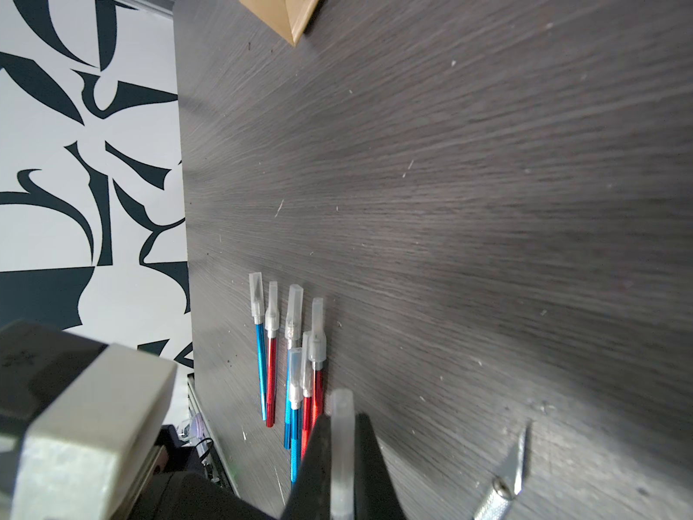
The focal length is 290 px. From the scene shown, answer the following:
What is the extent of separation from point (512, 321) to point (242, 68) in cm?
31.9

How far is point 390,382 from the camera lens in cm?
16.1

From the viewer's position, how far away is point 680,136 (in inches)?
2.81

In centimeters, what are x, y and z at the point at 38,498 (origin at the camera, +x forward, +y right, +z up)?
(6.0, -6.4, -4.6)

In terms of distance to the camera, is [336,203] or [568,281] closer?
[568,281]

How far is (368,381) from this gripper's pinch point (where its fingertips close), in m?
0.083

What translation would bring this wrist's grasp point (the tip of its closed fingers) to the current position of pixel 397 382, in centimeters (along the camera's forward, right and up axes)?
(6.3, 2.6, -1.1)

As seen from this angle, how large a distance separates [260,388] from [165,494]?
0.538 ft

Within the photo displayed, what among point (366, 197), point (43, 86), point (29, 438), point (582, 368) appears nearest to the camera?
point (29, 438)

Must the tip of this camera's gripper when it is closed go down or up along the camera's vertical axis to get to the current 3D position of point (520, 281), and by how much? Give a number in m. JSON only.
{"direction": "up", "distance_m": 0.044}

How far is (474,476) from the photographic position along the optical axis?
0.125 metres

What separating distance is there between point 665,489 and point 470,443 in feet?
0.195

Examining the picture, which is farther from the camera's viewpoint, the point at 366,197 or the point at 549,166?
the point at 366,197

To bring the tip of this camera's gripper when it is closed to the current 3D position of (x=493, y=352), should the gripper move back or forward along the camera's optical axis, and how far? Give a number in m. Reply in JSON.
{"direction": "forward", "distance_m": 0.019}

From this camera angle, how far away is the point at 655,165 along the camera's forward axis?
0.075 metres

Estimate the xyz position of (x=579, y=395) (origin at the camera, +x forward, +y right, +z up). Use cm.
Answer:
(9.2, 7.5, -4.0)

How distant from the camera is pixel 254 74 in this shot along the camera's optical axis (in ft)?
0.886

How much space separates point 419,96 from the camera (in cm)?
13.1

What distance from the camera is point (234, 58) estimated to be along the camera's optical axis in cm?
30.6

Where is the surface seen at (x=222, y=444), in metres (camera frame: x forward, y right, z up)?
(0.459, -0.196, -0.273)

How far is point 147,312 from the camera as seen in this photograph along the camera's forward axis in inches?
23.98

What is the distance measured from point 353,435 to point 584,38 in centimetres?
12.9

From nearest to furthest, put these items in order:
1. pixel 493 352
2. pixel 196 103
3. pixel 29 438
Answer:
1. pixel 29 438
2. pixel 493 352
3. pixel 196 103

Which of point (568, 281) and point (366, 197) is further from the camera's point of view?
point (366, 197)

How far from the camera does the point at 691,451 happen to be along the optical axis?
0.243 ft

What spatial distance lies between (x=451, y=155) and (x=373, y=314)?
0.089 m
